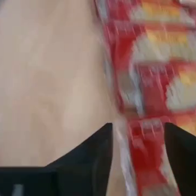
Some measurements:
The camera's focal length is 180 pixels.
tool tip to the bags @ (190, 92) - 112 mm
